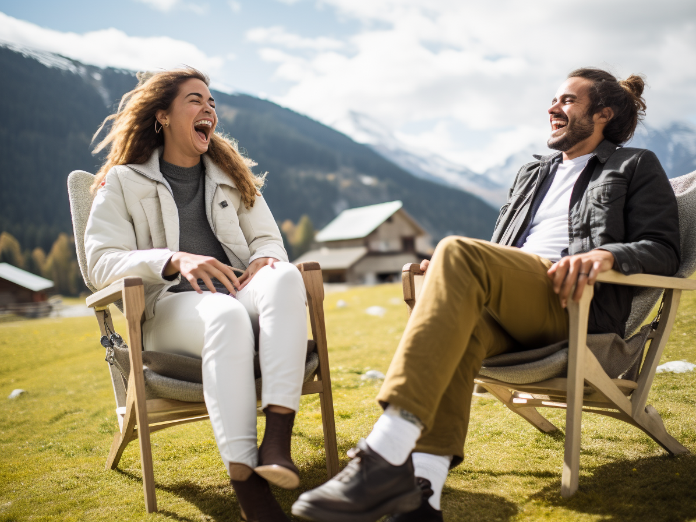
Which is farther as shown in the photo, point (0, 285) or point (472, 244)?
point (0, 285)

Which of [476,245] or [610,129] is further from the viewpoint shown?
[610,129]

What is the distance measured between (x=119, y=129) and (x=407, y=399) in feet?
8.10

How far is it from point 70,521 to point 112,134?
214cm

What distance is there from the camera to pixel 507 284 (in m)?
1.94

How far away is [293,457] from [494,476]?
1.17 m

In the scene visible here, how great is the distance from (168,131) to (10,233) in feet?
243

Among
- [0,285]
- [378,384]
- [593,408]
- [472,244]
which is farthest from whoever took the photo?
[0,285]

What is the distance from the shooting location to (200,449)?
3.17 meters

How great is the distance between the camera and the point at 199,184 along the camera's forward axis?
9.86 ft

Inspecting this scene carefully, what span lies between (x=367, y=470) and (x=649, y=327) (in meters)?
1.73

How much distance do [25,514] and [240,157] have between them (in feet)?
7.17

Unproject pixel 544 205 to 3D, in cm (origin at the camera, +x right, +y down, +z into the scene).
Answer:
(116, -33, 285)

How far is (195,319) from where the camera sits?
2.18m

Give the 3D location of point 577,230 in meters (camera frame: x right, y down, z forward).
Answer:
(1.19, -0.16, 2.50)

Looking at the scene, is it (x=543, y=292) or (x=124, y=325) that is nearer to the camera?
(x=543, y=292)

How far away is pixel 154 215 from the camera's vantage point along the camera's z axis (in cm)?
271

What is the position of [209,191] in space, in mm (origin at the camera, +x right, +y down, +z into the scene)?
(-810, -405, 2870)

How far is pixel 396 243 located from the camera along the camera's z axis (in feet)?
111

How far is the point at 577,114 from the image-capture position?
2845mm

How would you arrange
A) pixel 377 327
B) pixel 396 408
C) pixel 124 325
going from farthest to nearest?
pixel 124 325 → pixel 377 327 → pixel 396 408

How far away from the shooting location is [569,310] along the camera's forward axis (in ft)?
6.44

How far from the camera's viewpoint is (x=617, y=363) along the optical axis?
88.7 inches
